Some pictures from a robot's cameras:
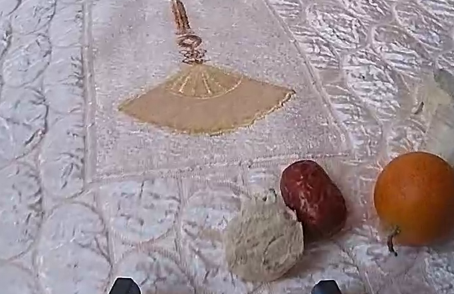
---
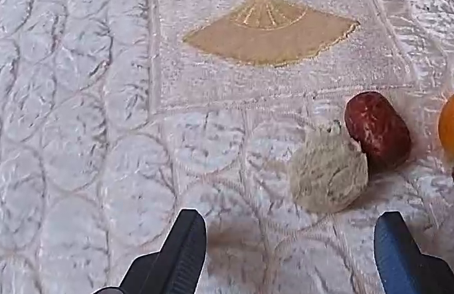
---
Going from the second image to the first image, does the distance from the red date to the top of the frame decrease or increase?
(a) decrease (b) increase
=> b
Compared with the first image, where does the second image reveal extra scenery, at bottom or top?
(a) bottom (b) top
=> a
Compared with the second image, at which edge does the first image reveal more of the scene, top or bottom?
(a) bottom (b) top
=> b
